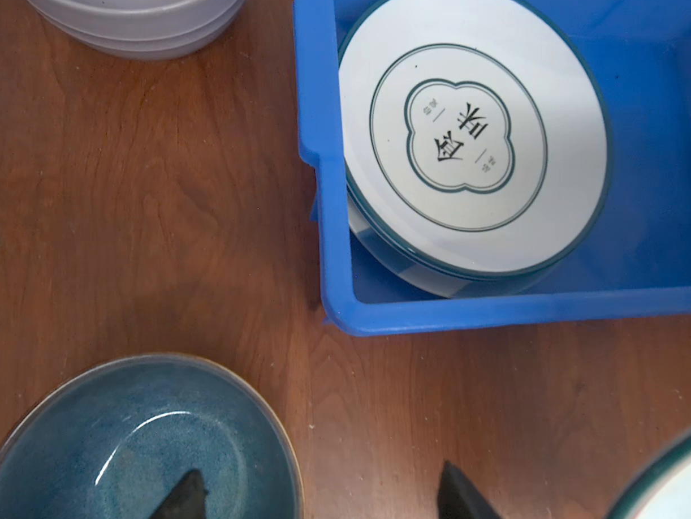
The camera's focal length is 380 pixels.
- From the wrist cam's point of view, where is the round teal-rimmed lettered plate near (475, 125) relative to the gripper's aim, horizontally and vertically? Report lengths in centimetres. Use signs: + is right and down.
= [10.9, -5.1]
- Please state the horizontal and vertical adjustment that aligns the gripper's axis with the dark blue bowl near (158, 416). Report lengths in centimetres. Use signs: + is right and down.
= [-9.7, 8.8]
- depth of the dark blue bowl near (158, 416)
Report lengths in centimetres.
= 22.7
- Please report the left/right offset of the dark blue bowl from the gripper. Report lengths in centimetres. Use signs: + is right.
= -9.7
